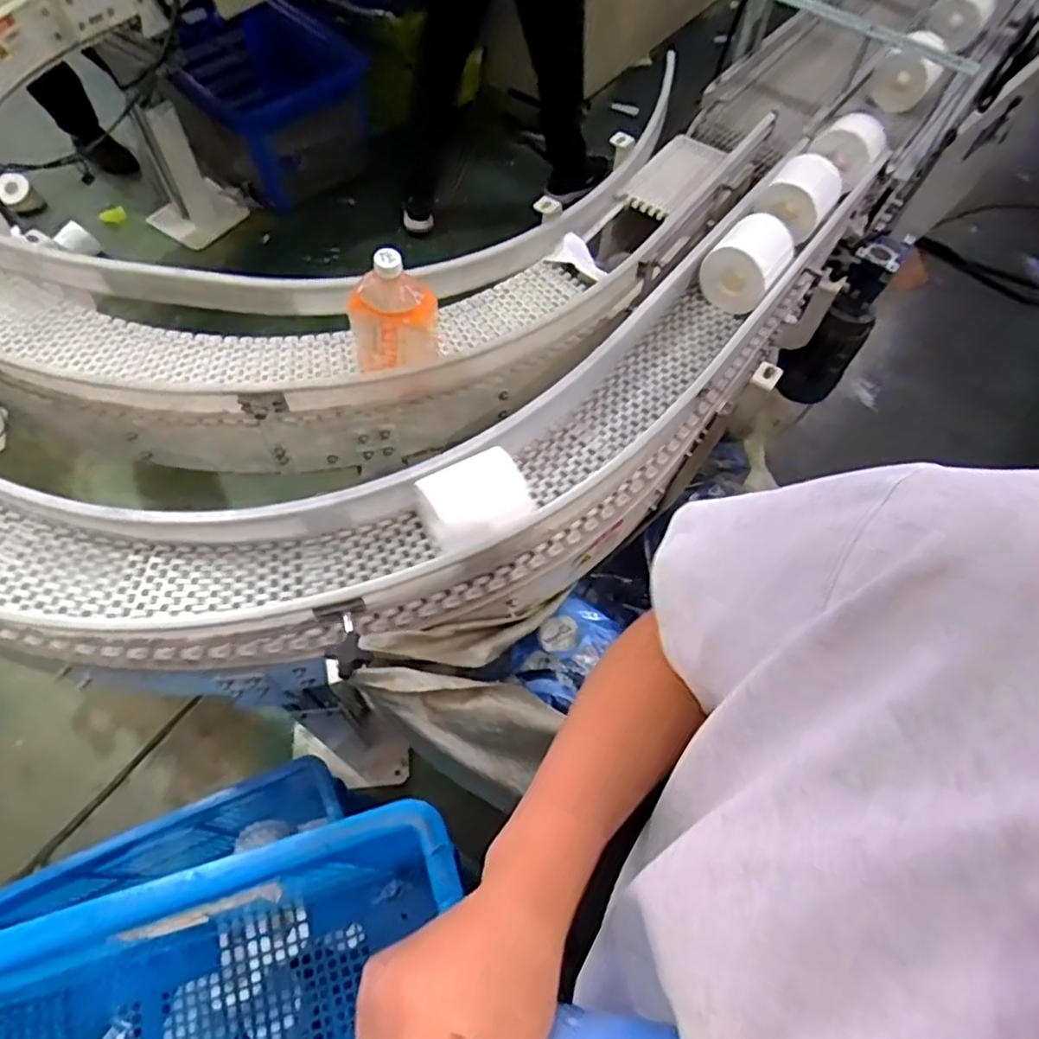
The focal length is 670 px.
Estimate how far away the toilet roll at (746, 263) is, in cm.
102.2
